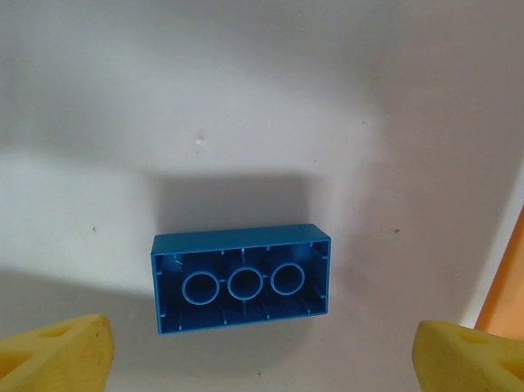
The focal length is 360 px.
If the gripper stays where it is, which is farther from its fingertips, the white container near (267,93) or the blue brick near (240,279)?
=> the white container
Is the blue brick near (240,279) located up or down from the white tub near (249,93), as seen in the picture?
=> down
